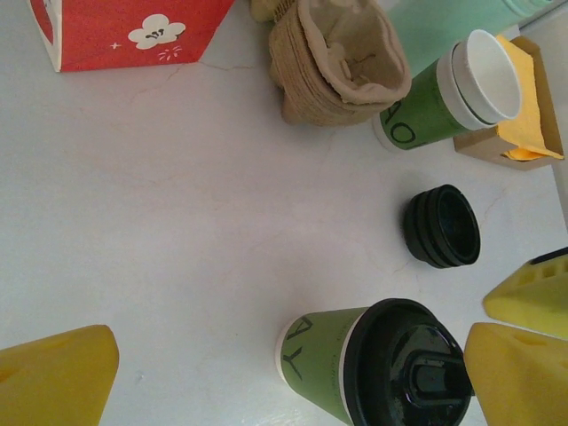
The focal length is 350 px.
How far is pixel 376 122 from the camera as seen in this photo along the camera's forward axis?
0.400 meters

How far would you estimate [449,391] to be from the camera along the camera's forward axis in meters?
0.201

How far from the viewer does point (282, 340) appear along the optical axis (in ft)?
0.930

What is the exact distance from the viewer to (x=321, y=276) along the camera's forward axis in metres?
0.324

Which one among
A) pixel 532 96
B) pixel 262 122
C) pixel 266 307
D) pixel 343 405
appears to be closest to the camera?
pixel 343 405

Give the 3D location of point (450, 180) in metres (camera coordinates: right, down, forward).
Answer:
(0.224, -0.043, 0.468)

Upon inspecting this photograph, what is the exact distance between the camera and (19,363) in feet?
0.236

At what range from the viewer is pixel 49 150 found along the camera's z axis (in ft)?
0.752

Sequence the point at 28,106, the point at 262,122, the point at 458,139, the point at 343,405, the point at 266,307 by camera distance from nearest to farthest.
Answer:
the point at 343,405, the point at 28,106, the point at 266,307, the point at 262,122, the point at 458,139

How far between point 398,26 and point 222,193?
0.320 meters

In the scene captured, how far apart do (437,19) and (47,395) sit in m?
0.466

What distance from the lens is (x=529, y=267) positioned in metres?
0.198

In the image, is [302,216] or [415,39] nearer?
[302,216]

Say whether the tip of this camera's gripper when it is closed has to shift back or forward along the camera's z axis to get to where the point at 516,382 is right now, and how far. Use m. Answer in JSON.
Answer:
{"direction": "back", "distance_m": 0.019}

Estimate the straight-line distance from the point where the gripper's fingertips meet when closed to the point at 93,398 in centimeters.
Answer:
5.0

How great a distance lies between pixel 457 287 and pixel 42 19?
47.7 centimetres

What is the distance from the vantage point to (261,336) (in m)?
0.281

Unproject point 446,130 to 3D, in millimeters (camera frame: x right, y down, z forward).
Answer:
(162, -81, 346)

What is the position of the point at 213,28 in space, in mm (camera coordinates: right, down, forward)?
(-53, -137, 258)

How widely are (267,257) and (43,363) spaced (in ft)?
0.756

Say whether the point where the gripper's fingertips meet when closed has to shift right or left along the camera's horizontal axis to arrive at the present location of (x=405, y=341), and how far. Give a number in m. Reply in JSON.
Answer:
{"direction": "right", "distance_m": 0.066}

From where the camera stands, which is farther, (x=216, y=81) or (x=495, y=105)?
(x=495, y=105)

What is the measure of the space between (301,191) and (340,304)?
0.372 feet

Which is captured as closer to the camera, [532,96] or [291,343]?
[291,343]

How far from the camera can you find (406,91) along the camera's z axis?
0.299m

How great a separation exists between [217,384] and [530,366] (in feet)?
0.755

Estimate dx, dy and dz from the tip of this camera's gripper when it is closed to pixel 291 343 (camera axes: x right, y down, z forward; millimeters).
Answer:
(4, 66, 173)
